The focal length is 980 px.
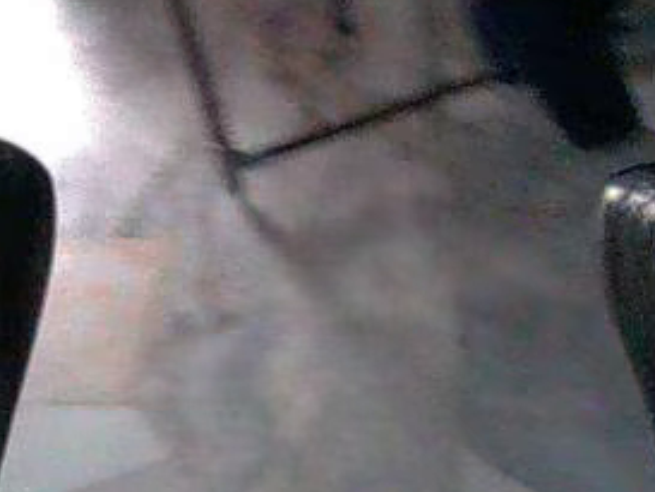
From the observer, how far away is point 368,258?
101.2 centimetres

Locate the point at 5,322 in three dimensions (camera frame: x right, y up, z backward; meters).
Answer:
(-0.028, -0.007, -0.085)

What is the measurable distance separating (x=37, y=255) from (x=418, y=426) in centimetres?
81.5

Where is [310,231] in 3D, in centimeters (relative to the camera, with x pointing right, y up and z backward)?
(-1.9, 1.6, -104.5)

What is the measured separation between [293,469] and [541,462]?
21.0 cm

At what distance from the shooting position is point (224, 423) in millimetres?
908

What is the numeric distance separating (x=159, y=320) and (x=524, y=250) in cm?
37.2

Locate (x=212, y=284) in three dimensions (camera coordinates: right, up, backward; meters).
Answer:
(-0.119, -0.039, -1.011)

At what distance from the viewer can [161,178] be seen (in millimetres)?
1126

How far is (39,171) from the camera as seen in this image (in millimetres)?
96

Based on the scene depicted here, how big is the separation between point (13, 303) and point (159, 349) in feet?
2.94

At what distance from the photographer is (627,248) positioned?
9.8 cm

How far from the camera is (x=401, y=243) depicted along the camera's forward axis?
102.0 centimetres

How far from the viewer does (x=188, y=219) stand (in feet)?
3.54

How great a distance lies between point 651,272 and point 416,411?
819 millimetres

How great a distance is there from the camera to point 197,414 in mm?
918

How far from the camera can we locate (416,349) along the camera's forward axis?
3.069 feet
